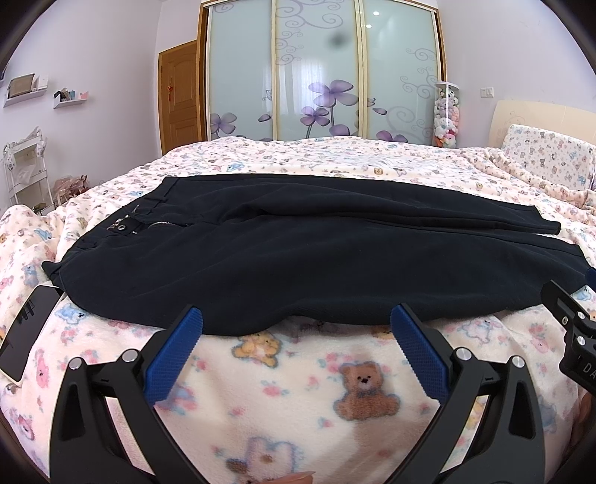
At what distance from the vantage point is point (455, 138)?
1.583m

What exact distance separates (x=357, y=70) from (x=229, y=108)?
1327mm

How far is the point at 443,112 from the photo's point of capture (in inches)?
59.43

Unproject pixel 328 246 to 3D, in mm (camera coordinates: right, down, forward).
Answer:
(29, 4, 217)

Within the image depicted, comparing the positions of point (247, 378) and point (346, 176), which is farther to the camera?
point (346, 176)

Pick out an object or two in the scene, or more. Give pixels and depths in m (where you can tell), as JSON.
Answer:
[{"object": "pale bear-print blanket", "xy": [298, 391], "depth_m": 0.102}, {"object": "black phone", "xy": [26, 331]}]

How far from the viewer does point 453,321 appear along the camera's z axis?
0.449ft

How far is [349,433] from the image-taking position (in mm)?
78

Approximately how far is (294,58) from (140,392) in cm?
241.8

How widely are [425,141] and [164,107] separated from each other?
131.97 inches

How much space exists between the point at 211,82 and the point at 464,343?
8.668ft

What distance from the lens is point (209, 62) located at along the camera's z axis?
66.69 inches

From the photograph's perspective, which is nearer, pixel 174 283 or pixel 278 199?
pixel 174 283

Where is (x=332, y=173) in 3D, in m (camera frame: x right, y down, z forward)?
(0.081, -0.165, 0.520)

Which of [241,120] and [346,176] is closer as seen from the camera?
[346,176]

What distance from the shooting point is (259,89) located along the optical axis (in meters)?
1.848

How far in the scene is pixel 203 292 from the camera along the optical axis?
15.0 centimetres

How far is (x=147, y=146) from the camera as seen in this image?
2.460m
